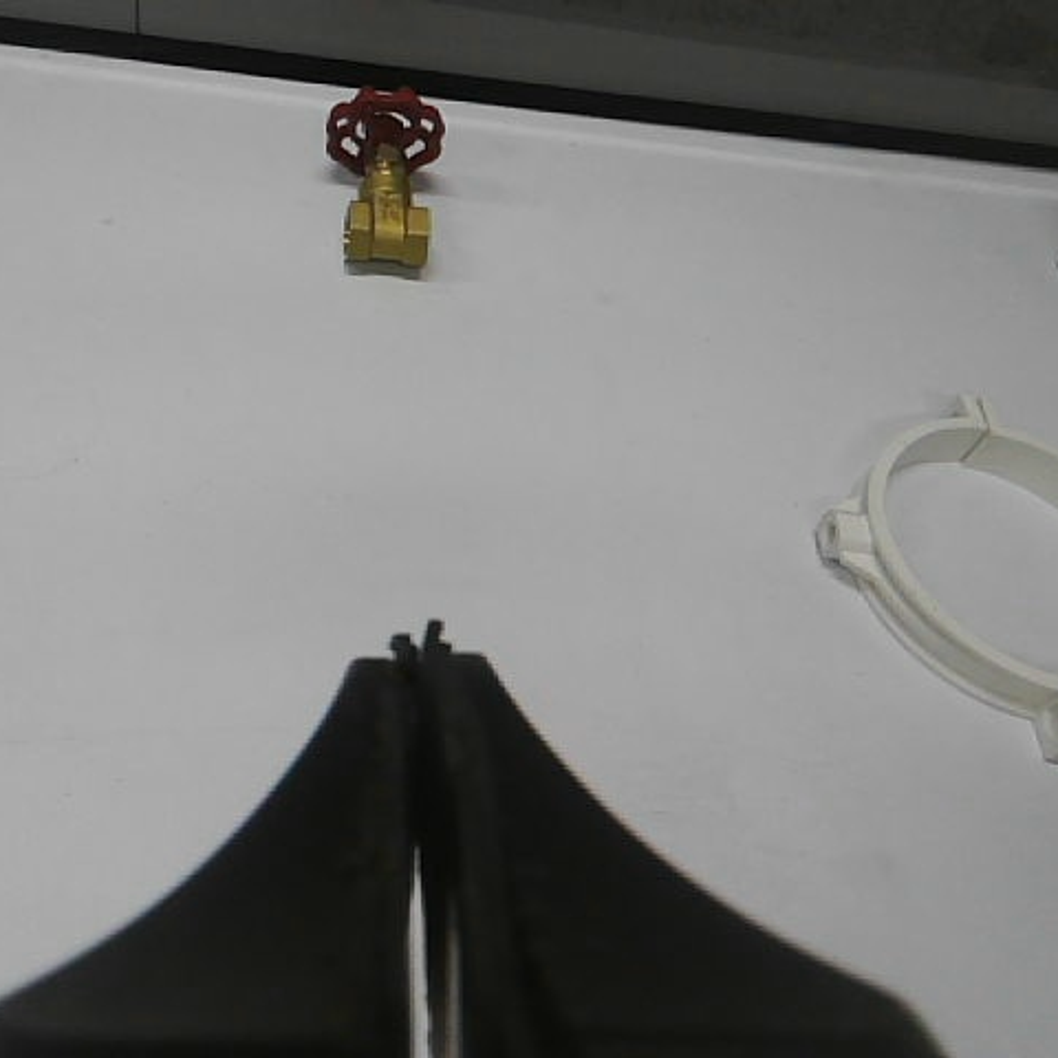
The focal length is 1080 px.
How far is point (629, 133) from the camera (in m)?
0.561
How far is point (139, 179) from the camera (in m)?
0.475
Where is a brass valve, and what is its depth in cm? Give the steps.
Pixel: (382, 133)
Opposite edges: (371, 258), (388, 94)
Size in the image = √((388 - 371)² + (258 - 94)²) = 165 px
Actual size ≈ 7.3 cm
Depth = focal length · actual size / size in the image = 1080 · 7.3 / 165 = 47.8 cm
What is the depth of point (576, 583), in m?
0.382
